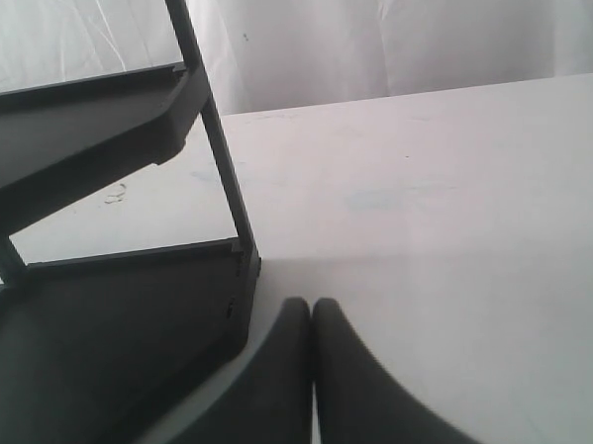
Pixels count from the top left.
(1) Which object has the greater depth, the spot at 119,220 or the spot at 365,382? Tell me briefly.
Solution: The spot at 119,220 sits farther back.
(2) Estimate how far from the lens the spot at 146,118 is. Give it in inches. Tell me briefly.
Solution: Maybe 8.6 inches.
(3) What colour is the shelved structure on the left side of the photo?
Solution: The shelved structure is black.
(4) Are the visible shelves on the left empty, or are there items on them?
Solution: The visible shelves appear to be empty.
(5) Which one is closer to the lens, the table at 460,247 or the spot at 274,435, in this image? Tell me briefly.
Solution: The nearer one is the spot at 274,435.
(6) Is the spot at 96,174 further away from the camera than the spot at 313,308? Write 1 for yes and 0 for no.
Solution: 1
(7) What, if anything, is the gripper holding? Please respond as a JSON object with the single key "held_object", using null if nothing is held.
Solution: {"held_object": null}
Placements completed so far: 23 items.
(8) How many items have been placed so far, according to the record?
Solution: 23 items
